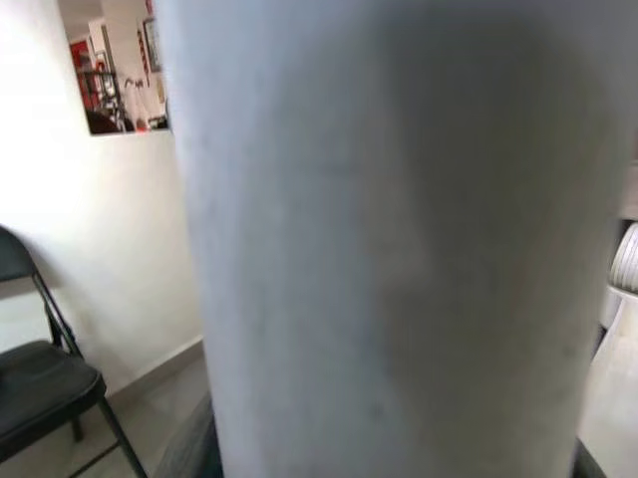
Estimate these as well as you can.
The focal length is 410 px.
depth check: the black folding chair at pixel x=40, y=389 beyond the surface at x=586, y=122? yes
